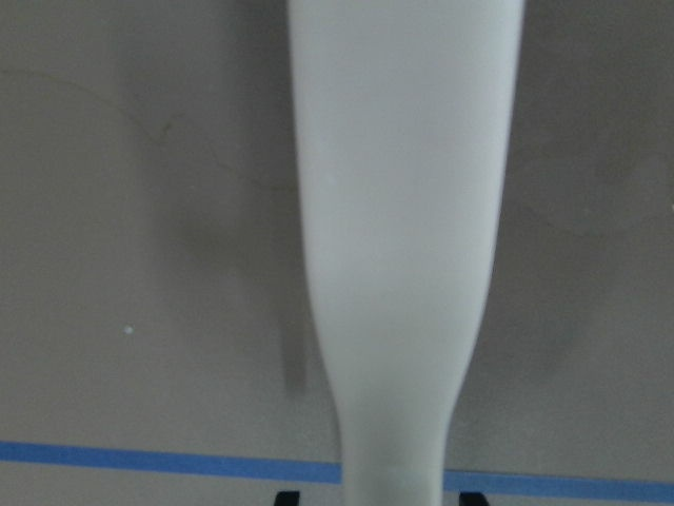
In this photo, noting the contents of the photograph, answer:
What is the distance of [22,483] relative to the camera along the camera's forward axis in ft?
0.66

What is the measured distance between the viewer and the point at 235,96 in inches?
5.45

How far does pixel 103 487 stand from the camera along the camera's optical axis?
20.0 cm

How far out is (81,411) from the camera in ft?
0.61

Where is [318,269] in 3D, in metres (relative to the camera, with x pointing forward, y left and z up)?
(0.127, 0.005, -0.005)

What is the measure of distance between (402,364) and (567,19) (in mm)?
99

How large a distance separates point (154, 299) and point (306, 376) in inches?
2.32

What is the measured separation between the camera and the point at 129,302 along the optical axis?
16.6cm

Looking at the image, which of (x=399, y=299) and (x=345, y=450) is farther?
(x=345, y=450)

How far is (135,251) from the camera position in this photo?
159 mm

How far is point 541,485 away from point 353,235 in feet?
0.44

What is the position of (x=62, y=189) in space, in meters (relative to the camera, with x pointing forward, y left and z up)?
(0.152, 0.086, 0.019)

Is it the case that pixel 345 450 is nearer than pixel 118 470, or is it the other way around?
pixel 345 450

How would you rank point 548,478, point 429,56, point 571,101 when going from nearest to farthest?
point 429,56 < point 571,101 < point 548,478

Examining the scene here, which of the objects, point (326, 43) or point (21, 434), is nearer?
point (326, 43)

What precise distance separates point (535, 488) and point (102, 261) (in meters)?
0.18

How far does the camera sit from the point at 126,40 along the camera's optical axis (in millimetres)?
135

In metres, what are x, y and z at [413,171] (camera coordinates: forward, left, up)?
(0.114, -0.018, 0.019)

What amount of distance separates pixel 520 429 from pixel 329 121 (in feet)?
0.43

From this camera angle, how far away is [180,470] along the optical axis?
193 mm

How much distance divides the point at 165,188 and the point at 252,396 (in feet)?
0.26

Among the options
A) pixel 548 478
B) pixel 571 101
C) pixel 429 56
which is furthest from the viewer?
pixel 548 478

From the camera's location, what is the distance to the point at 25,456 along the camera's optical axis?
19.6 cm
